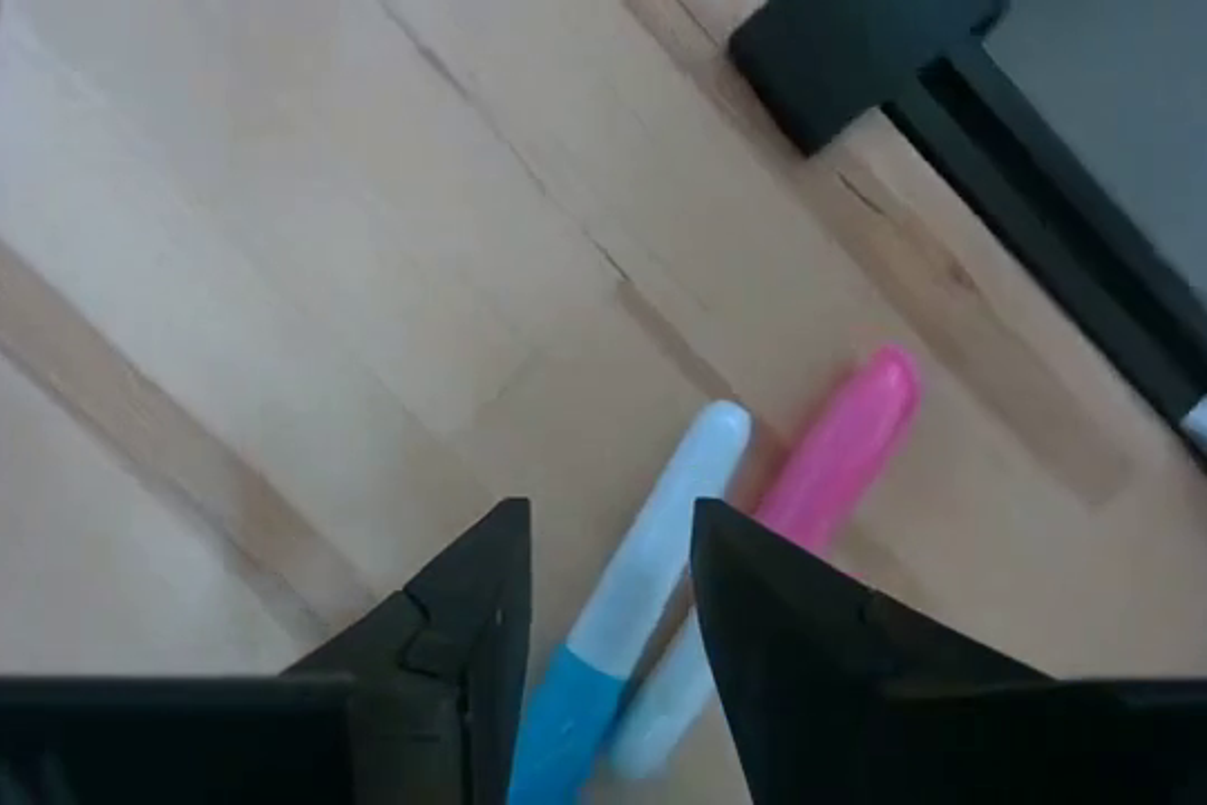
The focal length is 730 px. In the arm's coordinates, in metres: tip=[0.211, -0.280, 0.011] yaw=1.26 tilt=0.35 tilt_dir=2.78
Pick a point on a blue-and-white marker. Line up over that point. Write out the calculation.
Blue-and-white marker: at (615, 609)
Where the gripper would land: (603, 514)
Error right in the picture ≈ 0.002 m
Error up in the picture ≈ -0.016 m
Picture right, in the arm's axes = (cos(yaw), sin(yaw)) = (cos(1.26), sin(1.26)) = (0.306, 0.952)
Picture up, in the arm's axes = (-sin(yaw), cos(yaw)) = (-0.952, 0.306)
Move = error right × picture right + error up × picture up = 0.002 × (0.306, 0.952) + (-0.016) × (-0.952, 0.306) = (0.016, -0.003) m
Target = tip + move = (0.211, -0.280) + (0.016, -0.003) = (0.227, -0.283) m
Length of the move = √(0.016² + (-0.003)²) = 0.016 m
Already lined up (within 0.02 m)? 0.016 < 0.02, so yes
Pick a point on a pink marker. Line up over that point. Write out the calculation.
Pink marker: at (837, 448)
Where the gripper would land: (603, 514)
Error right in the picture ≈ 0.042 m
Error up in the picture ≈ 0.013 m
Picture right, in the arm's axes = (cos(yaw), sin(yaw)) = (cos(1.26), sin(1.26)) = (0.306, 0.952)
Picture up, in the arm's axes = (-sin(yaw), cos(yaw)) = (-0.952, 0.306)
Move = error right × picture right + error up × picture up = 0.042 × (0.306, 0.952) + 0.013 × (-0.952, 0.306) = (0.000, 0.044) m
Target = tip + move = (0.211, -0.280) + (0.000, 0.044) = (0.211, -0.236) m
Length of the move = √(0.000² + 0.044²) = 0.044 m
Already lined up (within 0.02 m)? 0.044 ≥ 0.02, so no
